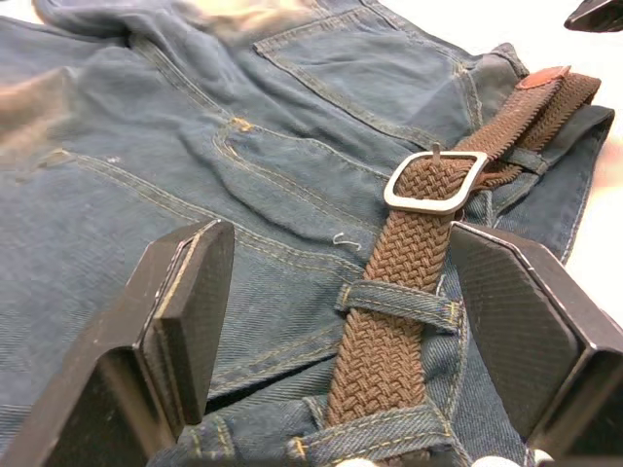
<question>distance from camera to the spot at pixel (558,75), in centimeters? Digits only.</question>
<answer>26.1</answer>
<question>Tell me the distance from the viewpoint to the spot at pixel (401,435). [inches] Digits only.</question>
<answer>4.8</answer>
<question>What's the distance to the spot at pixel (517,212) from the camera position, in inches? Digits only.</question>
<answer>8.5</answer>
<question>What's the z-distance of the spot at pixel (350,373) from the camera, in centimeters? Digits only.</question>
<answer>14.3</answer>
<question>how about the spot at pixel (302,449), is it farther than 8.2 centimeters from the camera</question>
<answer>yes</answer>
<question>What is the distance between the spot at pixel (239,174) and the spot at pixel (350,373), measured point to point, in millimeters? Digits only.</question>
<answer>139</answer>
